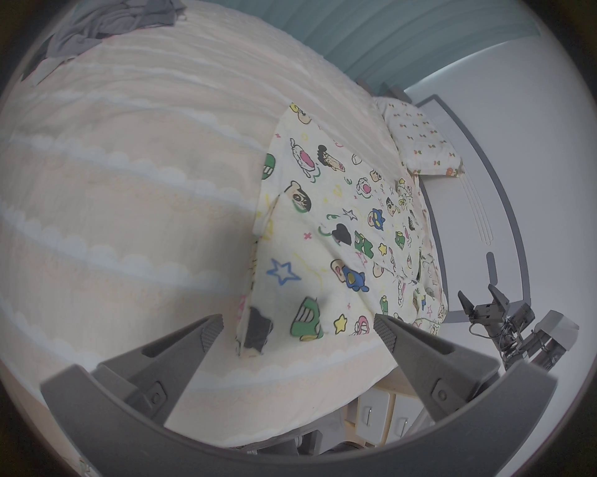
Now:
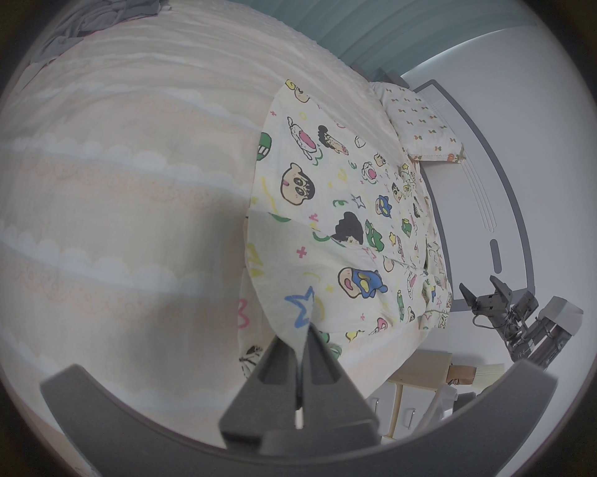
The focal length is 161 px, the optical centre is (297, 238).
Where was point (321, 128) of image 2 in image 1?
[320, 147]
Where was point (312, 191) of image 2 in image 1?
[308, 206]
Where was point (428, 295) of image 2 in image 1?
[418, 304]
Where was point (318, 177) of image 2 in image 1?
[315, 194]
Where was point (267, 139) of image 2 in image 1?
[272, 160]
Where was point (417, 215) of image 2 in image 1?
[412, 228]
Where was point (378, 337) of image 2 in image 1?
[365, 341]
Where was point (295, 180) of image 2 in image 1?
[294, 196]
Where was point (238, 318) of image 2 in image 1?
[239, 311]
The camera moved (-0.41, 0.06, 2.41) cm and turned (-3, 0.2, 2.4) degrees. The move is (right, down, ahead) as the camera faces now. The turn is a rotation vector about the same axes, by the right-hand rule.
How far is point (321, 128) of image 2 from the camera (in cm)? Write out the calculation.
Same point in image 1: (320, 147)
Lens distortion: too large to triangulate
Estimated depth ~ 20.3 cm
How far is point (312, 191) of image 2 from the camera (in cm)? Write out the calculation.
Same point in image 1: (308, 206)
Lens distortion: small
Without the rotation = (308, 206) rotated by (3, -0.2, -2.4) degrees = (306, 197)
Disparity in x = 306 - 312 = -6 px, too small to triangulate
Estimated depth ~ 16.2 cm
